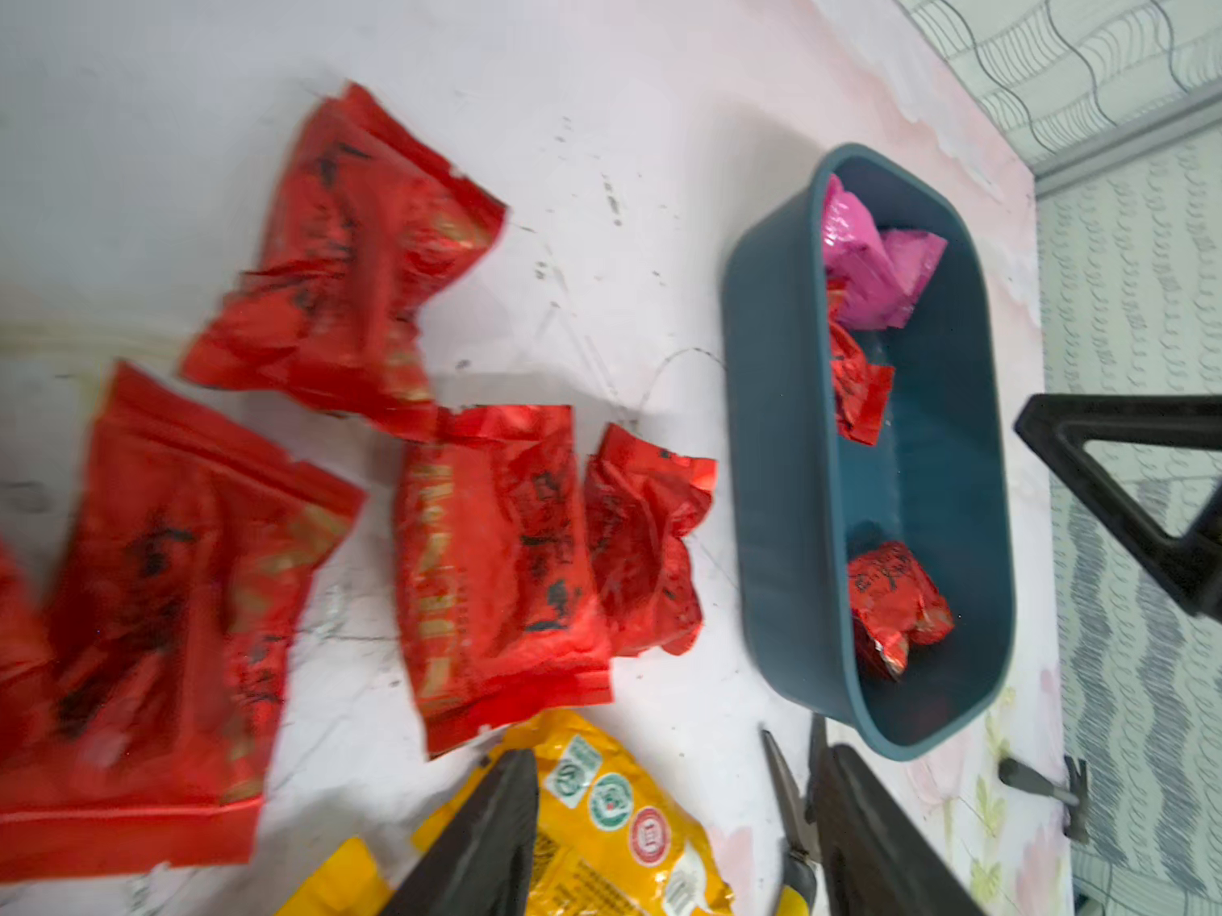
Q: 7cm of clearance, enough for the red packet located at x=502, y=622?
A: Yes
